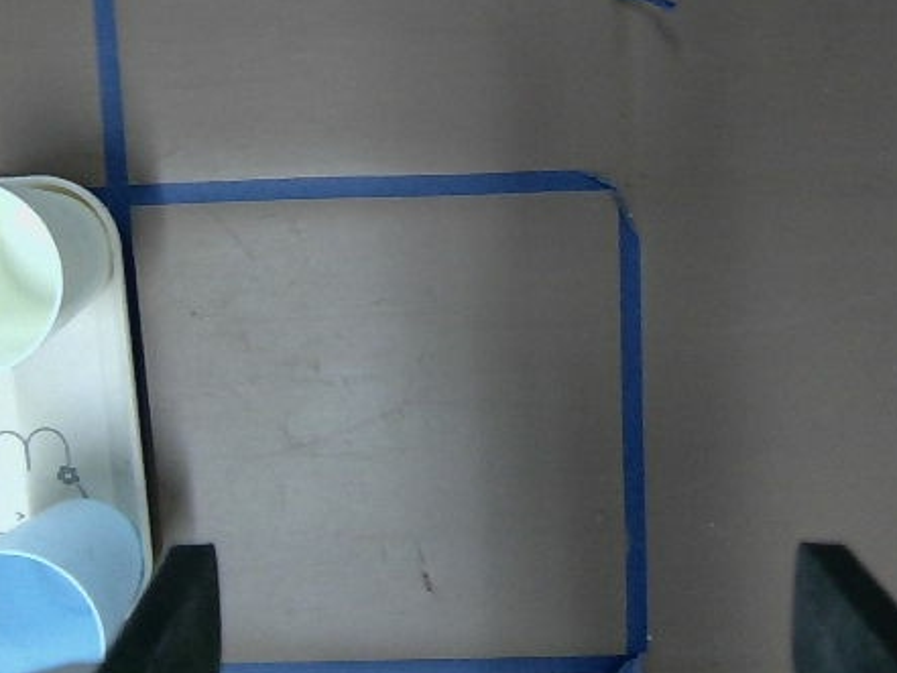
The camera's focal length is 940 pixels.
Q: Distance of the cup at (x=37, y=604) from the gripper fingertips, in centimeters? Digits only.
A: 36.3
